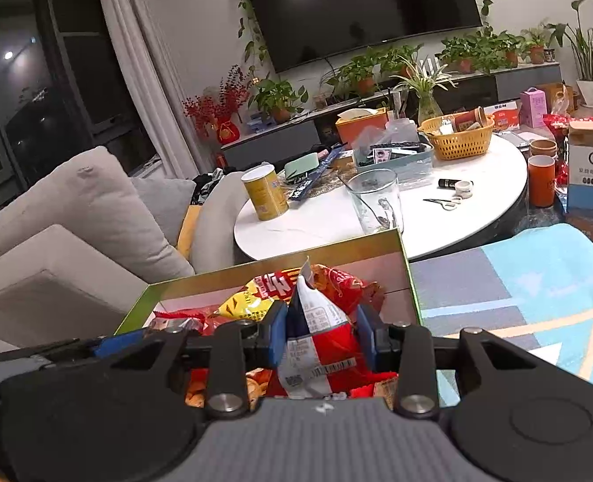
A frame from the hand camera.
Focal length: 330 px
[request] So is the point at [458, 422] further from the camera than 20 mm, would you say? Answer yes or no.
[reply] yes
[request] What's the camera's distance to the blue patterned cloth at pixel [537, 302]?
[reply] 211 mm
[request] the point at [212, 269] further from lens than the point at [449, 92]
Answer yes or no.
[reply] no
[request] Which has the larger depth value, the point at [97, 136] or the point at [259, 146]?
[reply] the point at [259, 146]
[request] Estimate how far from the lens the point at [458, 280] is.
[reply] 275 mm
[request] Can you tell how far the point at [489, 34] is from the camera?
[reply] 1756 mm
[request] How far is the blue patterned cloth at pixel [537, 302] away from the point at [458, 422]?
[reply] 236 mm
